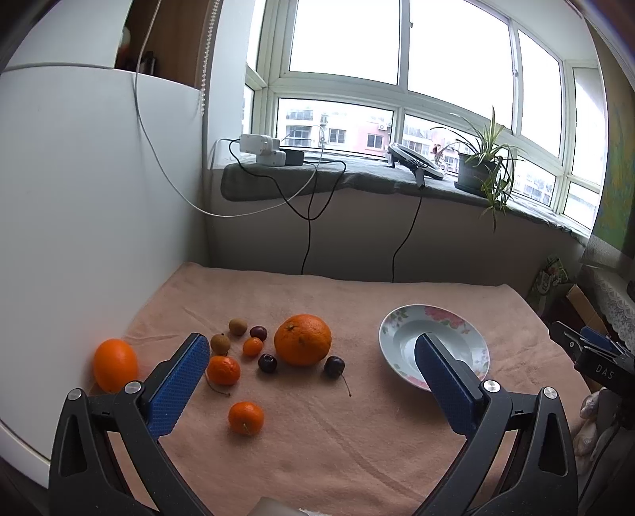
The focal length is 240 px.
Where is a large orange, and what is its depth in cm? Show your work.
Location: (303, 339)
Opposite edges: (274, 339), (331, 339)
Span in pixels = 331 - 274 = 57 px
Physical span ~ 7.1 cm
Distance = focal length * physical span / span in pixels = 240 * 7.1 / 57 = 29.9 cm
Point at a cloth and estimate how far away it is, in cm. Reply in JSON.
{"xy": [373, 452], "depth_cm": 19.1}
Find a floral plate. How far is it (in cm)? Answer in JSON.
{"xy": [402, 326], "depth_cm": 35.0}
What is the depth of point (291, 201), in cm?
55.5
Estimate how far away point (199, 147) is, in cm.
48.4
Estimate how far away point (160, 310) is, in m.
0.348
